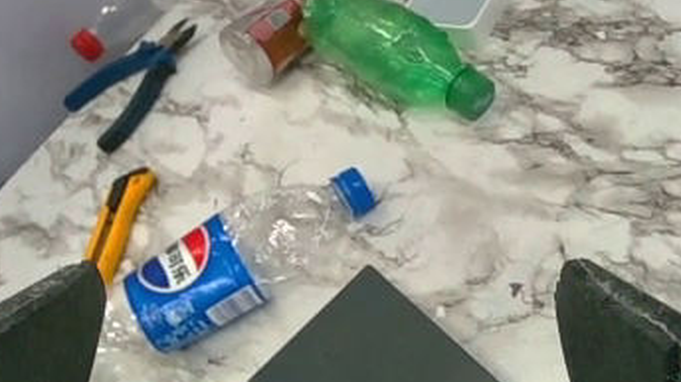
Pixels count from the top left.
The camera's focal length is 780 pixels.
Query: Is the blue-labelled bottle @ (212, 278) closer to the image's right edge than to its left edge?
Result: no
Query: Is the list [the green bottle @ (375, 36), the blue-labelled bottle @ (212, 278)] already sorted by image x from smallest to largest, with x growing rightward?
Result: no
